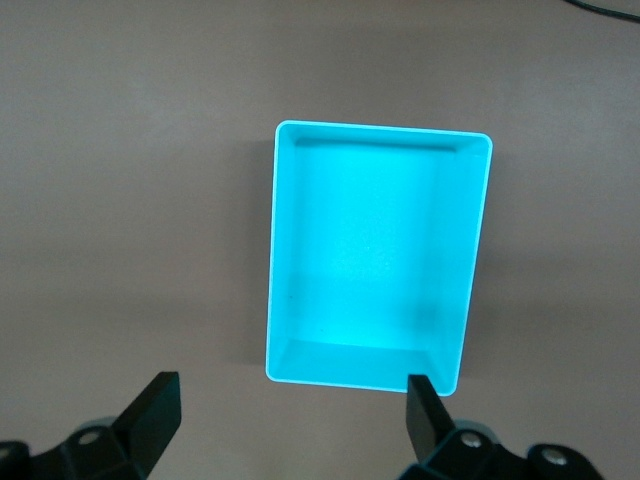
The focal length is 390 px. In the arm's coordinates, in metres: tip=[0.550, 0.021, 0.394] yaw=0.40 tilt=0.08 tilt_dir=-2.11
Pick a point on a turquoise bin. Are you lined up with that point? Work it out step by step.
Turquoise bin: at (378, 205)
Where the gripper would land: (330, 237)
Gap right in the image ≈ 0.067 m
Gap up in the image ≈ 0.045 m
Image right, in the arm's axes = (cos(yaw), sin(yaw)) = (cos(0.40), sin(0.40)) = (0.921, 0.389)
Image up, in the arm's axes = (-sin(yaw), cos(yaw)) = (-0.389, 0.921)
Move = gap right * image right + gap up * image up = 0.067 * (0.921, 0.389) + 0.045 * (-0.389, 0.921) = (0.044, 0.068) m
New position = tip + move = (0.550, 0.021) + (0.044, 0.068) = (0.594, 0.089) m
Distance to move = sqrt(0.044^2 + 0.068^2) = 0.081 m
Lined up (within 0.02 m)? 0.081 >= 0.02, so no
